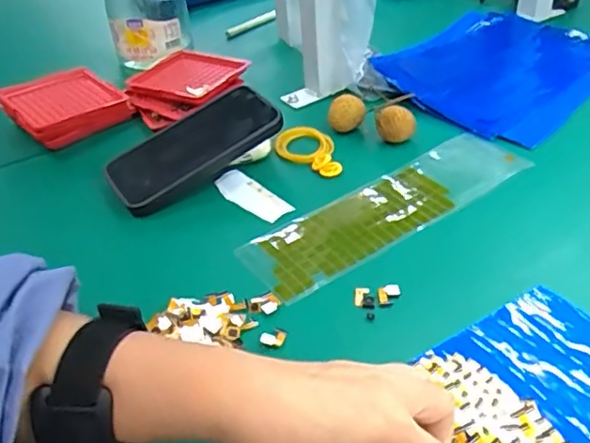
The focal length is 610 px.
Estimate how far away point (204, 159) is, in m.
0.542
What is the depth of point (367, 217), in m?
0.512
